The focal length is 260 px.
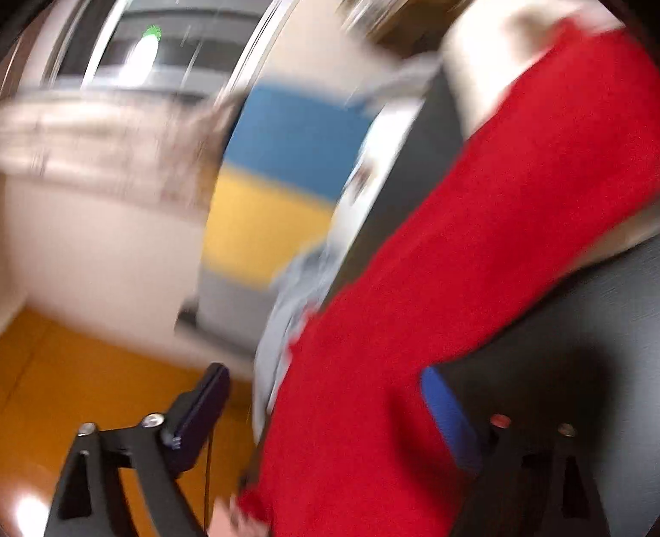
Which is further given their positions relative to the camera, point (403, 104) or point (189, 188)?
point (189, 188)

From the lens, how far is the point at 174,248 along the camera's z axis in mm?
1177

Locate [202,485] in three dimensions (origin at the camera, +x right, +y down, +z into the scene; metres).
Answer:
(-0.614, 1.022, 0.825)

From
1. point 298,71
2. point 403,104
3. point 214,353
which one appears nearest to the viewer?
point 403,104

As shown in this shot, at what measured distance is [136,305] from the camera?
1272 millimetres

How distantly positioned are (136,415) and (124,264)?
0.846m

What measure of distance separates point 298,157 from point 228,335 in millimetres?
859

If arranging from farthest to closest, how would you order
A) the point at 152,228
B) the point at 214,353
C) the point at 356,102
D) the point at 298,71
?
1. the point at 214,353
2. the point at 152,228
3. the point at 298,71
4. the point at 356,102

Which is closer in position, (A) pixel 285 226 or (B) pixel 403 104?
(B) pixel 403 104

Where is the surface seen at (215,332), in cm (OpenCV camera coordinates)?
(-55.5, 30.4, 116.9)

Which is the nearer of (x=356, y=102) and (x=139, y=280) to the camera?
(x=356, y=102)

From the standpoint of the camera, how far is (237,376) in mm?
1527

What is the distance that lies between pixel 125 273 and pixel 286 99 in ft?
4.100

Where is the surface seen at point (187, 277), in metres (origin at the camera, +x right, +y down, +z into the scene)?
(-0.752, 0.035, 1.256)

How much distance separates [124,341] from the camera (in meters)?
1.335

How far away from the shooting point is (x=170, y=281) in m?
1.249

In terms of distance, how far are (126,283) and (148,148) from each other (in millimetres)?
832

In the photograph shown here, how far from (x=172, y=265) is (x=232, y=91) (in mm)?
909

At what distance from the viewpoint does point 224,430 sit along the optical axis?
115.6 centimetres

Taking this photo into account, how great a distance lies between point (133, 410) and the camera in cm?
98.9

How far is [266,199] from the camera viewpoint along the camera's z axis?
873mm

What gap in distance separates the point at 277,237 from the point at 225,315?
0.463 m

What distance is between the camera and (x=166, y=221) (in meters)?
1.110
